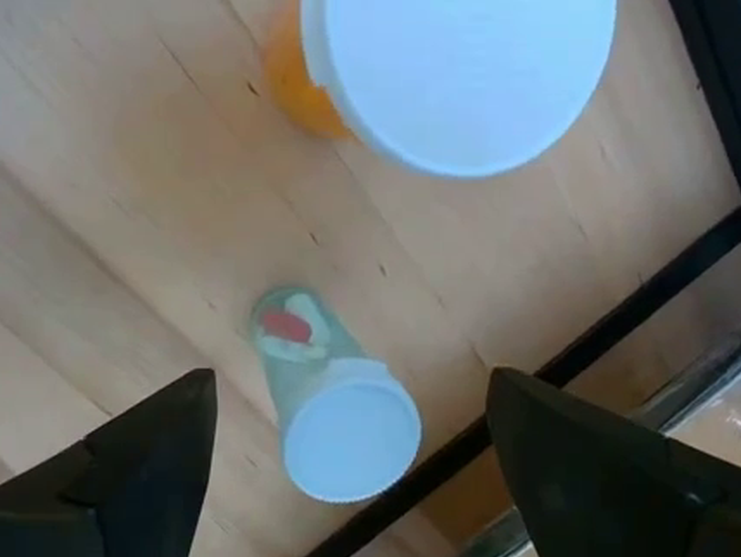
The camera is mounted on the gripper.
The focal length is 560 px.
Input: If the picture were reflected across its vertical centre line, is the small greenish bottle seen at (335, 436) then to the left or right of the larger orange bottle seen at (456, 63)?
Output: right
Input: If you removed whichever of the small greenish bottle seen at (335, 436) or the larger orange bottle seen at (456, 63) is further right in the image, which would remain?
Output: the small greenish bottle
